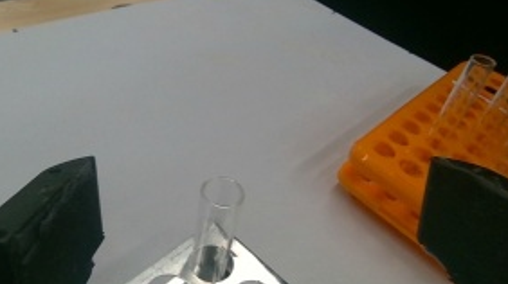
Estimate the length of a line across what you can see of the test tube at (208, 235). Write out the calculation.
Actual size ≈ 1.4 cm
Opposite edges: (195, 233), (232, 240)
Size in the image = √((232 - 195)² + (240 - 233)²) = 38 px
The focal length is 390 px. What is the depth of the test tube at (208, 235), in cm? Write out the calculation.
Distance from the camera = focal length · actual size / size in the image = 390 · 1.4 / 38 = 14.4 cm
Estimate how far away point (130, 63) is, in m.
0.375
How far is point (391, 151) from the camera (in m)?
0.277
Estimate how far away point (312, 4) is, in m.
0.561
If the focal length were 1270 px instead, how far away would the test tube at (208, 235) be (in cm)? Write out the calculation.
Distance from the camera = focal length · actual size / size in the image = 1270 · 1.4 / 38 = 46.8 cm
